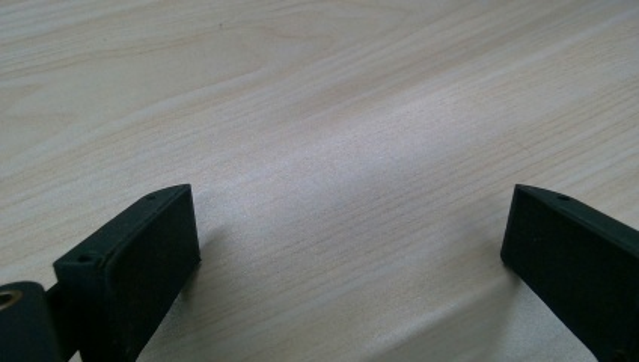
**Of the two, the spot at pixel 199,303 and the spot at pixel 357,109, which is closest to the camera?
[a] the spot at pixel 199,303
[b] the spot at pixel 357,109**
a

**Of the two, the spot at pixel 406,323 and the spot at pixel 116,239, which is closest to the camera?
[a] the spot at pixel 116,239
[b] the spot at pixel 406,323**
a

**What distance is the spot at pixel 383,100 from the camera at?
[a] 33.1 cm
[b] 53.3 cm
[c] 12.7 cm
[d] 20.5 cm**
c

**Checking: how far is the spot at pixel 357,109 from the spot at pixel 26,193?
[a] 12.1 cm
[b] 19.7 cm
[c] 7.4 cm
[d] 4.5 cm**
a

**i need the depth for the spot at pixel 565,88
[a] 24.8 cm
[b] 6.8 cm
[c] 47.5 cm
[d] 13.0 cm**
d

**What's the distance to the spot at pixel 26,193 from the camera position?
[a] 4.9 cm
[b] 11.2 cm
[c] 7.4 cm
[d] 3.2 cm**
b

